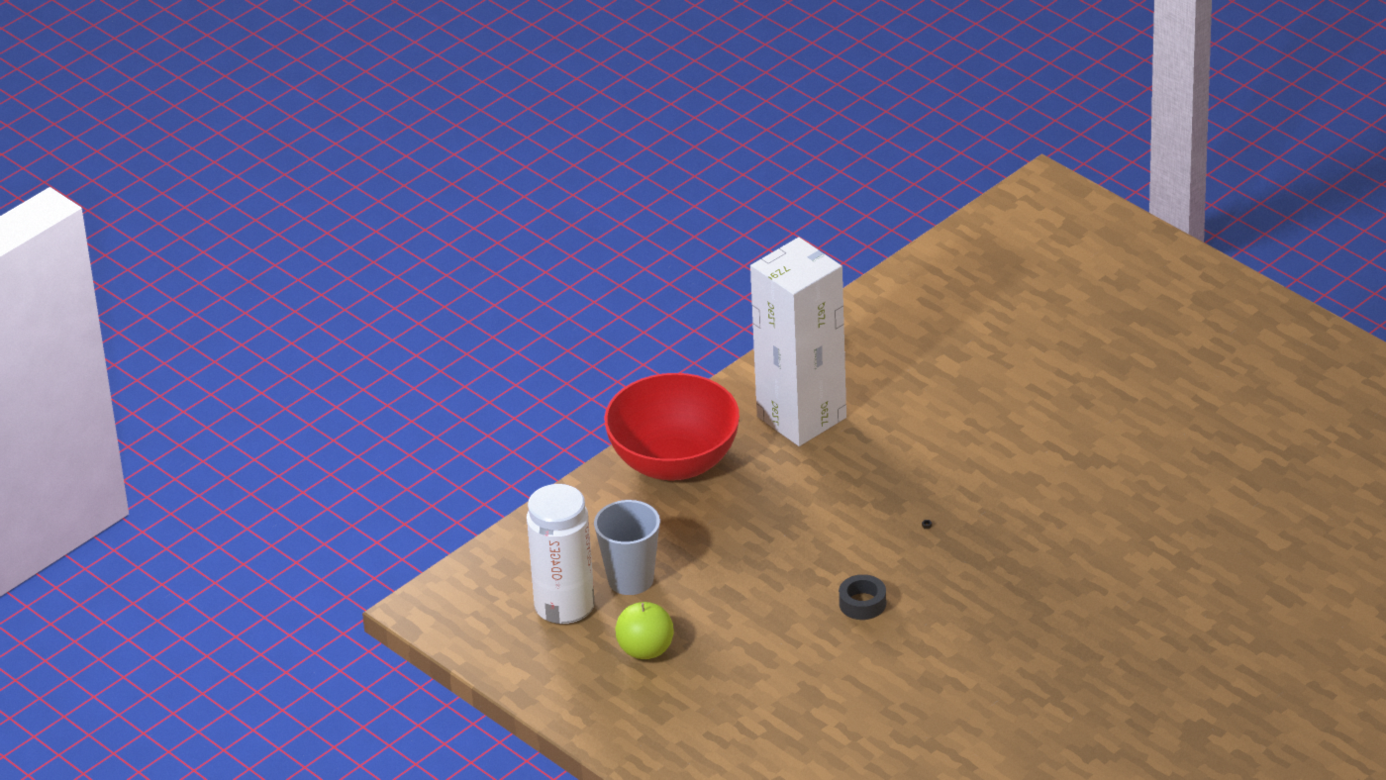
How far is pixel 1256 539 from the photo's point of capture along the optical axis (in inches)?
202.82

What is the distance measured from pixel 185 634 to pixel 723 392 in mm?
1427

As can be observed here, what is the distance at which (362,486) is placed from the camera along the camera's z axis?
21.973 feet

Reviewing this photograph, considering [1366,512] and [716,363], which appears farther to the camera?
[716,363]

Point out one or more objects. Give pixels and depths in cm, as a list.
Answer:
- bowl (672, 425): 531.7 cm
- jar (560, 553): 502.7 cm

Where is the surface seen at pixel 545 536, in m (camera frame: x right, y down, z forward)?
(-0.150, 0.150, 5.014)

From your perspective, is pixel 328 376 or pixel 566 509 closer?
pixel 566 509

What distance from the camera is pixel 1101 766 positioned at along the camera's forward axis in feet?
16.093

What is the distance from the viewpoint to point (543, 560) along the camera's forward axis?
5.039 metres

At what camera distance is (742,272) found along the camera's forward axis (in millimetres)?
7017

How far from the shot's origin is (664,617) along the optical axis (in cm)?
502.9

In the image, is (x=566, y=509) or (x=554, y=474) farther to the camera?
(x=554, y=474)

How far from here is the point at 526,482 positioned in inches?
263.37

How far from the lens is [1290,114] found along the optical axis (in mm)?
7247

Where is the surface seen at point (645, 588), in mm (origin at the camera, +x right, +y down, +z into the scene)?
(-49, 207, 5129)

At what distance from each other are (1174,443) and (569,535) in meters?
0.698

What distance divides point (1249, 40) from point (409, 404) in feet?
4.789

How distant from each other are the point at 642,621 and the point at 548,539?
0.126 metres
